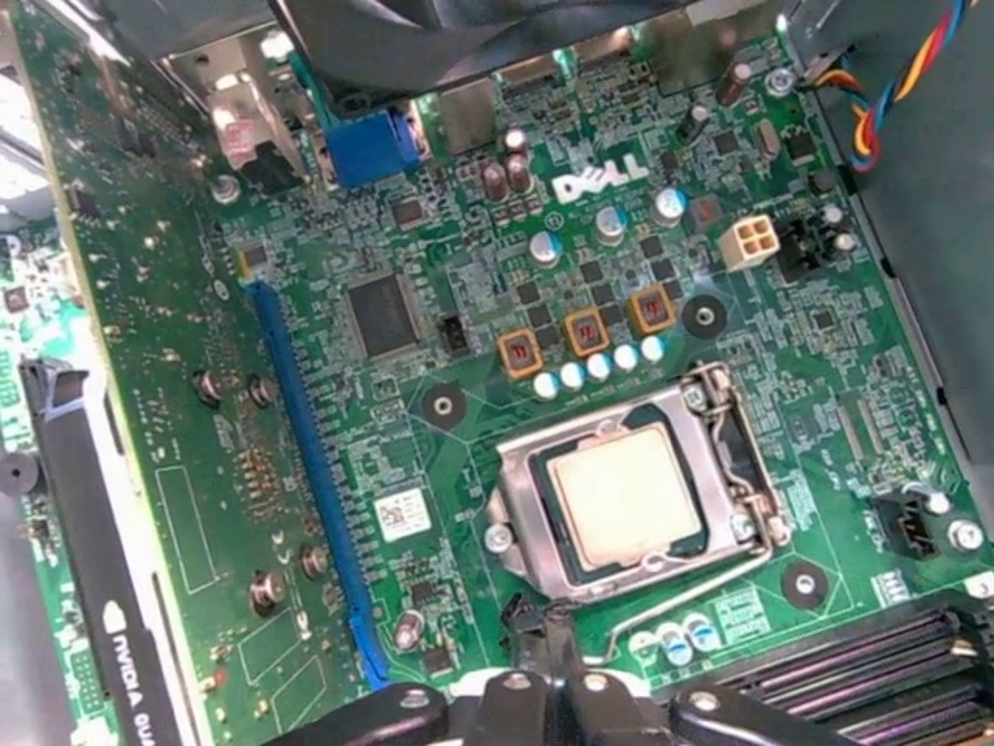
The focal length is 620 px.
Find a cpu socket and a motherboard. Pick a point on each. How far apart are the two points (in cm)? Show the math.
Cpu socket: pixel (623, 498), depth ≈ 15.9 cm
Motherboard: pixel (584, 361), depth ≈ 16.5 cm
Offset in the image plane ≈ 3.7 cm
Depth offset = 16.5 - 15.9 = 0.6 cm
Straight-line distance = sqrt(offset in the image plane^2 + depth offset^2) = sqrt(3.7^2 + 0.6^2) = 3.7 cm
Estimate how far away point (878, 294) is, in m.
0.169
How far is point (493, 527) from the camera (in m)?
0.163
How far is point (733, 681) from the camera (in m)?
0.155
